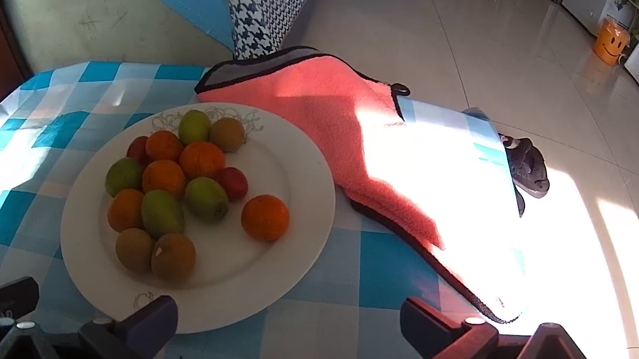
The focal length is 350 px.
### With a dark bar growing down from the image's top, would the orange @ (265,218) stay uncovered longer than the dark slipper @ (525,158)?
yes

### With only a small cloth at hand, which would be easier to cover completely, the orange @ (265,218) or the white plate @ (239,276)?
the orange

### Pushing the dark slipper from its left side in the image, would it travel toward the middle or the edge of the photo?
the edge

### Hooking the dark slipper and towing it rightward across the picture would take it which way, toward the centre or away from the centre?
away from the centre

